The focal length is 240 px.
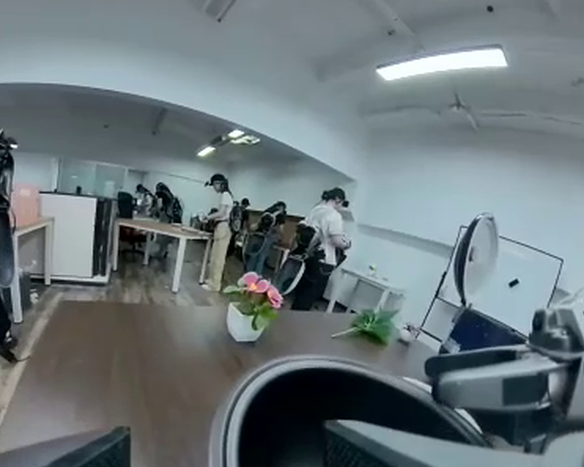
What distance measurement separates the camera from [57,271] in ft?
5.564

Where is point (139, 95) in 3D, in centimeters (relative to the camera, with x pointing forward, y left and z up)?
(211.9, 142.2, 154.5)

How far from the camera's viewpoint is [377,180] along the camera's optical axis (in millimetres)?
3864

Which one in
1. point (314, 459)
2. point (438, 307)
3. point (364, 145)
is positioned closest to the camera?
point (314, 459)

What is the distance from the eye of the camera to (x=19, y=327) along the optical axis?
86.9cm

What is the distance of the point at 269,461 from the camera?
16.6cm

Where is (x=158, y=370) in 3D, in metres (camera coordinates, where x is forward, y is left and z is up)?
(0.272, 0.194, -0.198)

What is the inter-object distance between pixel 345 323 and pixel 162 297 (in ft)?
7.029

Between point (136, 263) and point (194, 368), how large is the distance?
3.625m

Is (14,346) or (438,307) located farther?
(438,307)

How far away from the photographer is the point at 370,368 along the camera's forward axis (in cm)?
21.1

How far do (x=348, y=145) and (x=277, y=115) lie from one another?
4.100 ft

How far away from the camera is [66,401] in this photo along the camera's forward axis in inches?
5.71

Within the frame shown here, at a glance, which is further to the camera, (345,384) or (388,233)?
(388,233)

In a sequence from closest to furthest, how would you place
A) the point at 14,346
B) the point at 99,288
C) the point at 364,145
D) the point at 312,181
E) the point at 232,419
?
the point at 232,419 < the point at 14,346 < the point at 99,288 < the point at 364,145 < the point at 312,181

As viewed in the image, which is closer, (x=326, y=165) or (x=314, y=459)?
(x=314, y=459)

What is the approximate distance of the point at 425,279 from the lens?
121.64 inches

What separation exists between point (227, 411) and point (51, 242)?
2.758m

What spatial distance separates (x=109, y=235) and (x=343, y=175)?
11.101 ft

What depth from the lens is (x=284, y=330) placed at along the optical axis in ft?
1.908

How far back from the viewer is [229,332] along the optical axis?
1.544ft

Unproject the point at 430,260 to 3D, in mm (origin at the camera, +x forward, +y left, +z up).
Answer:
(3104, -1814, -258)

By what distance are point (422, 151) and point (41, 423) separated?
13.481 ft
